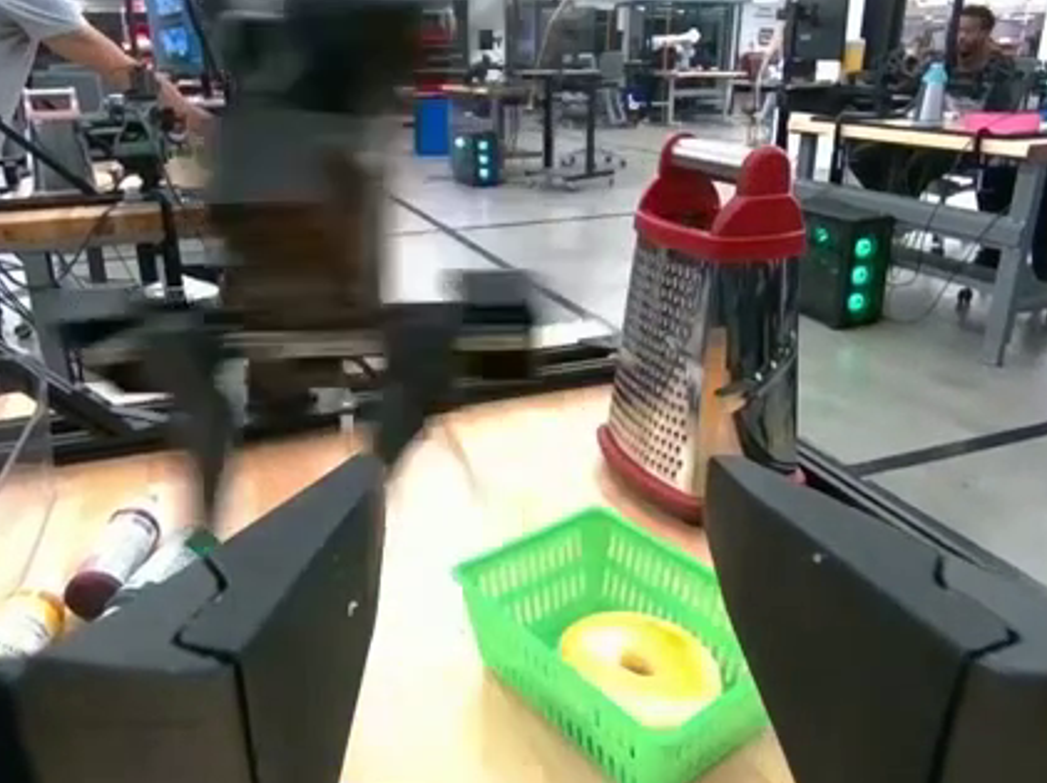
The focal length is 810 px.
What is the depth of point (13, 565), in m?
0.528
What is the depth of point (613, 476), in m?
0.639
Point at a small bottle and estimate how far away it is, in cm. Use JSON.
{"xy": [130, 533], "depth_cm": 51.2}
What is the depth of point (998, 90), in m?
3.318
